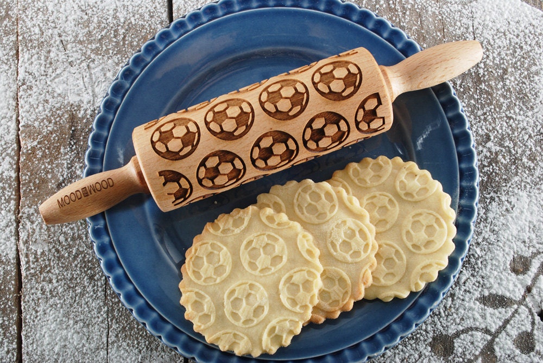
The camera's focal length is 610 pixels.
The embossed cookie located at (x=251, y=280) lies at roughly 31 centimeters from the camera.
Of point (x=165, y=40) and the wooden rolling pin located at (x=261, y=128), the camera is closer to the wooden rolling pin located at (x=261, y=128).
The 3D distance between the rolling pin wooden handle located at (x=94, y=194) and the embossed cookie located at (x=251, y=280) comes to 9 centimeters.
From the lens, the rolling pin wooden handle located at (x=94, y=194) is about 30 centimeters away.
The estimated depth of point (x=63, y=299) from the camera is 35 centimeters.
